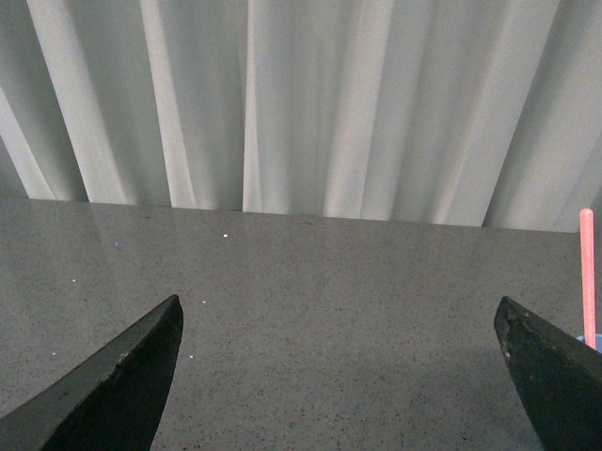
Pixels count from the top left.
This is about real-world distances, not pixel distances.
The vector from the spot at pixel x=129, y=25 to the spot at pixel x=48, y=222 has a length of 36.0 cm.
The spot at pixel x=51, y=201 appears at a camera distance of 72.2 cm.
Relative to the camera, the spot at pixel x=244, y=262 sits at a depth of 56.6 cm.
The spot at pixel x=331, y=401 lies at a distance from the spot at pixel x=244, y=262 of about 25.8 cm.
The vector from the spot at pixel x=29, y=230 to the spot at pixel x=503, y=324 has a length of 73.5 cm.
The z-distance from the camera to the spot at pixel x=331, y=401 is 36.9 cm.
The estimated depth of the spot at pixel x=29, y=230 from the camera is 62.6 cm.
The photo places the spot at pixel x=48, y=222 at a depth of 65.2 cm.
